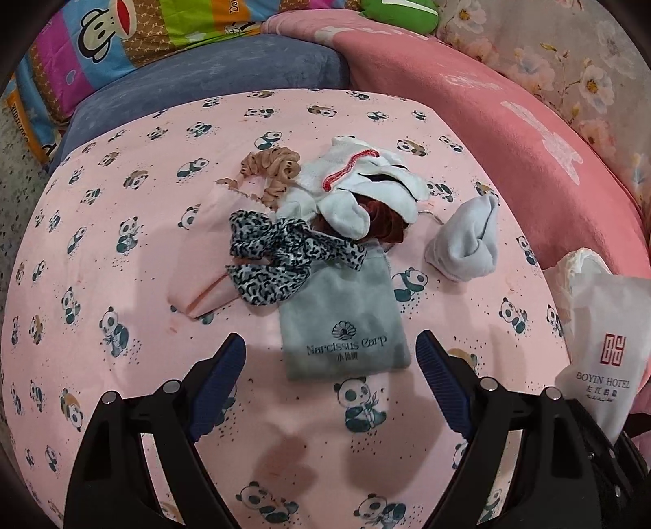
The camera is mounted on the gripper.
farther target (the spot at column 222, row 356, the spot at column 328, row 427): The spot at column 328, row 427.
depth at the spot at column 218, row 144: 21.2 centimeters.
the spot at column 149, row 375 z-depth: 11.6 centimeters.
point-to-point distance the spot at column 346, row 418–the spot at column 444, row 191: 21.1 centimeters.
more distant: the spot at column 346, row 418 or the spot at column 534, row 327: The spot at column 534, row 327.
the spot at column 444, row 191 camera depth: 21.8 centimeters.
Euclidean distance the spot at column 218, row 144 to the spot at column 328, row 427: 25.7 centimeters.
